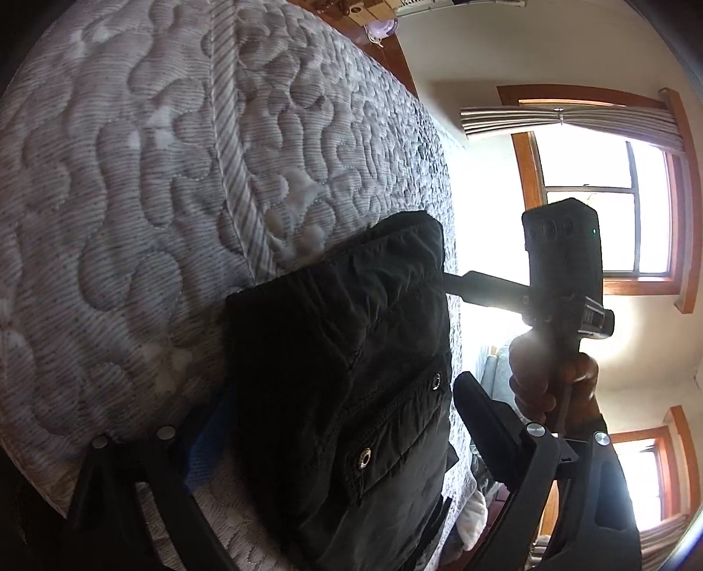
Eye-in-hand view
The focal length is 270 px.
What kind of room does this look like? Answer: A bedroom
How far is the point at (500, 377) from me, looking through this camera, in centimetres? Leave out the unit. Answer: 123.7
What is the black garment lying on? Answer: A quilted bed cover
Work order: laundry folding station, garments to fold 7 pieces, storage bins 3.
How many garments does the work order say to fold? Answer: The work order says to fold 7 pieces.
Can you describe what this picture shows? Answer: A sideways view of a black garment with metal snaps on a pale quilted bed, with a hand holding a black gripper device near it and bright windows behind.
